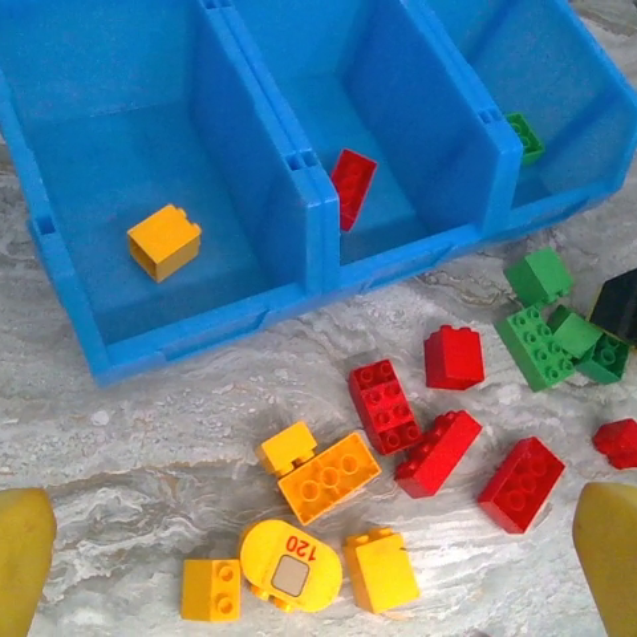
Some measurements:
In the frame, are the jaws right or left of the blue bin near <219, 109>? Right.
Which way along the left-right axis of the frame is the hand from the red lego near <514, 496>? Left.
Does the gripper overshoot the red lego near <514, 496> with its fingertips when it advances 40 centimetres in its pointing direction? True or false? True.
